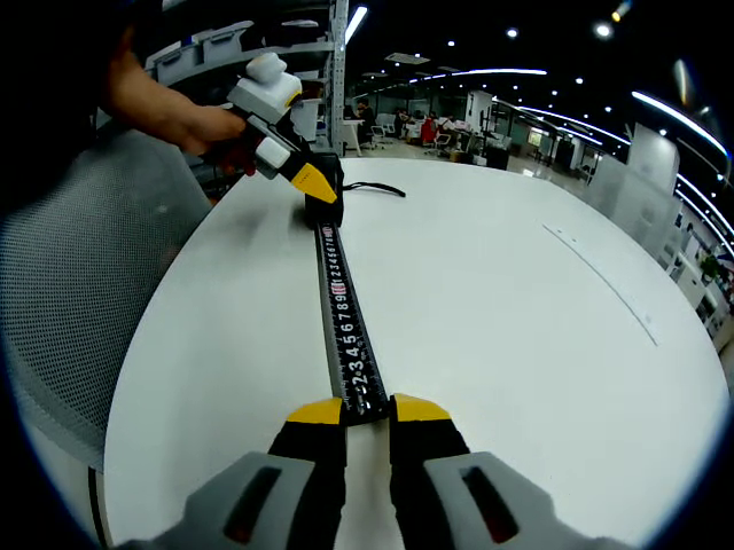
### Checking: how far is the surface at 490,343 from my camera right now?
6.6 in.

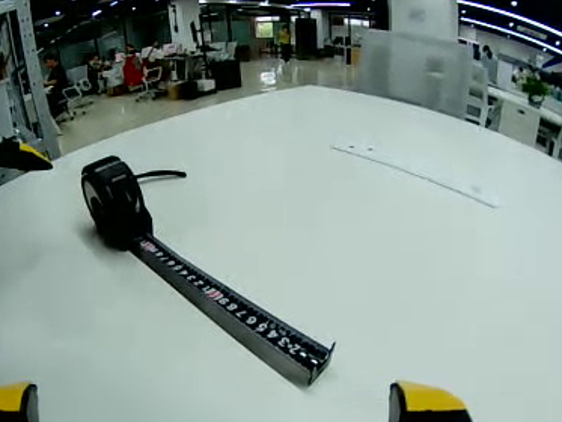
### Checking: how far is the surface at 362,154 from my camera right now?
21.1 in.

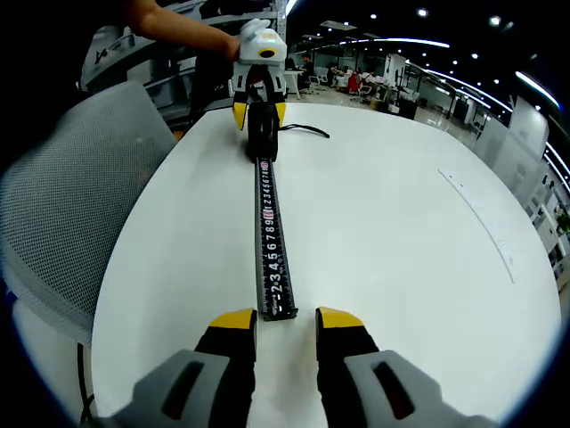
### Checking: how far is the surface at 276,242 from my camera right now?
6.4 in.

